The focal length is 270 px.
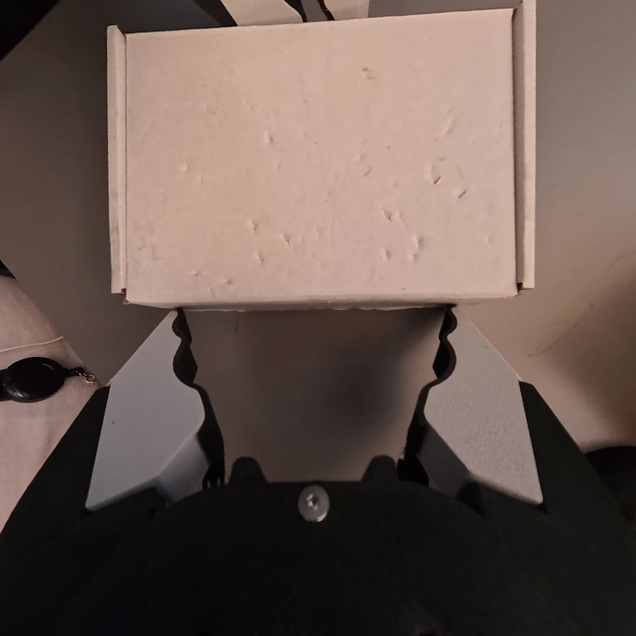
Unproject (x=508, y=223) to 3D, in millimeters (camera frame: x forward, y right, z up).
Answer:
(94, 67, 33)

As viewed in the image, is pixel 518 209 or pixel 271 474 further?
pixel 271 474

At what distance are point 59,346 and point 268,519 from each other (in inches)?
10.16

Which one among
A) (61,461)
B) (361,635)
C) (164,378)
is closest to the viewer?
(361,635)

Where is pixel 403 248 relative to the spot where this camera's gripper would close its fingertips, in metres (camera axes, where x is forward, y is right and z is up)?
(-0.057, 0.032, 0.012)

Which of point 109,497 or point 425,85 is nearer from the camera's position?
point 109,497

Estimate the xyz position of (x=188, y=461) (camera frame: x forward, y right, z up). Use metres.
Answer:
(0.065, -0.031, -0.035)

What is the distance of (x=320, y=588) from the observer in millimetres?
41

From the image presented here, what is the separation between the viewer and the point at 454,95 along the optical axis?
95 mm

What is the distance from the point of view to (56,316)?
0.159 meters

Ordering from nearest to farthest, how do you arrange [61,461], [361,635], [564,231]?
[361,635] → [61,461] → [564,231]

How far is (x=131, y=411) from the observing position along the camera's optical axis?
0.237ft

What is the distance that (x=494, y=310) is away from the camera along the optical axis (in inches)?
5.79

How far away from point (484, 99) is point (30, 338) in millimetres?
316

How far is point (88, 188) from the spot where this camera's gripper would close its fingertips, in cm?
14.9

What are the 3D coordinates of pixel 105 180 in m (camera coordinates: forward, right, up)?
(0.159, -0.126, 0.082)

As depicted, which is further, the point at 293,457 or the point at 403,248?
the point at 293,457

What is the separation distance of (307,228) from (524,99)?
86 millimetres

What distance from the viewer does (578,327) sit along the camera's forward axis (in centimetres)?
14.4

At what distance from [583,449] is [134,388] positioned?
21.4 centimetres

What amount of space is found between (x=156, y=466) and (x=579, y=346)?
0.198m

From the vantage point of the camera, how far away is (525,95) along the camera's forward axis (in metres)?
0.092

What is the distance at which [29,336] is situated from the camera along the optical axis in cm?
20.6

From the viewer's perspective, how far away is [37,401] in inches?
7.33

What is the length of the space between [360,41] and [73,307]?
196 millimetres

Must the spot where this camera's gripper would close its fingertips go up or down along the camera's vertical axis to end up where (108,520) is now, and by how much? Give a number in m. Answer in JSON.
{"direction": "down", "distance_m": 0.052}

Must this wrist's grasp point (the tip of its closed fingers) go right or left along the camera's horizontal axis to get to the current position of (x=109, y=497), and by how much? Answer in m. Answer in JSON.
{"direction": "left", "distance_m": 0.041}
